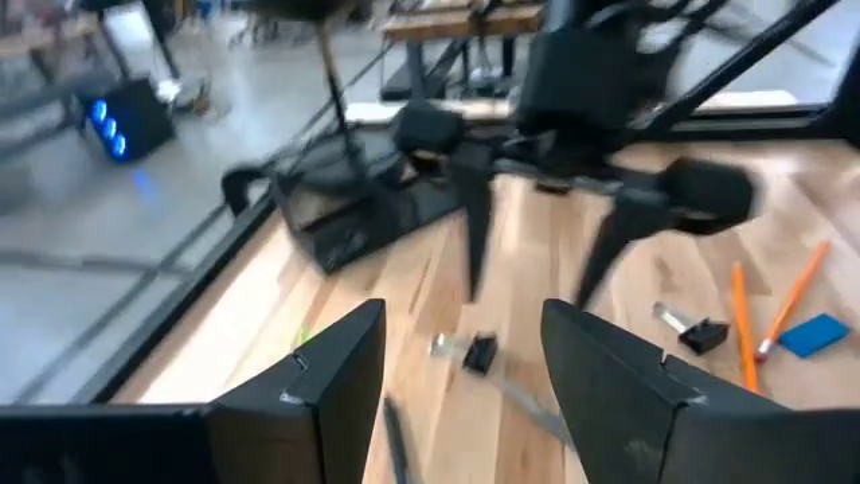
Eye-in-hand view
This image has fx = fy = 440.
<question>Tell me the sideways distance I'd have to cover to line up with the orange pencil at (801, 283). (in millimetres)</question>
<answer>310 mm to the right.</answer>
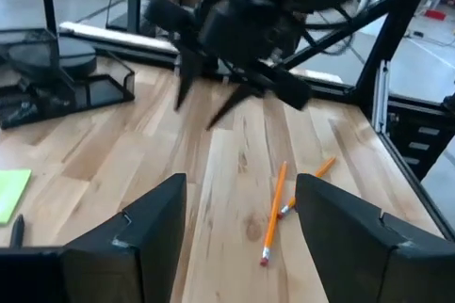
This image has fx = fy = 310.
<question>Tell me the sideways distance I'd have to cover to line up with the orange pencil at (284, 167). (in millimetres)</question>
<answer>84 mm to the right.</answer>
